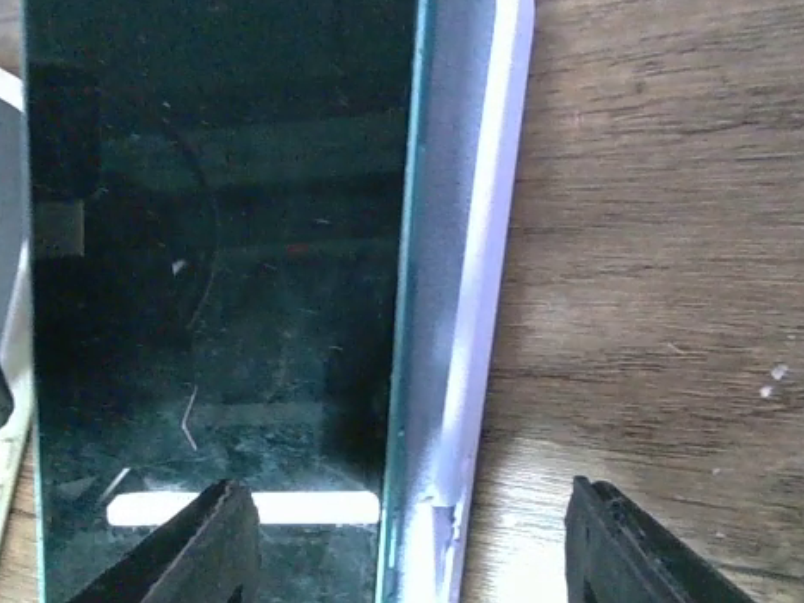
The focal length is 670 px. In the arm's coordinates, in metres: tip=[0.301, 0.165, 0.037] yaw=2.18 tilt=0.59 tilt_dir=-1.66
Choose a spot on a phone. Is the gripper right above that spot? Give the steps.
Phone: pixel (226, 50)
Going straight down, the gripper lands at: (451, 488)
Offset right in the picture: about -0.032 m
Offset up in the picture: about 0.069 m
Picture right, in the arm's axes = (cos(yaw), sin(yaw)) = (cos(2.18), sin(2.18)) = (-0.572, 0.820)
Picture up, in the arm's axes = (-sin(yaw), cos(yaw)) = (-0.820, -0.572)
Move = offset right * picture right + offset up * picture up = -0.032 * (-0.572, 0.820) + 0.069 * (-0.820, -0.572) = (-0.038, -0.066) m
Target = tip + move = (0.301, 0.165) + (-0.038, -0.066) = (0.263, 0.099) m
Length of the move = sqrt((-0.038)^2 + (-0.066)^2) = 0.076 m
Lined up (within 0.02 m)? 0.076 >= 0.02, so no
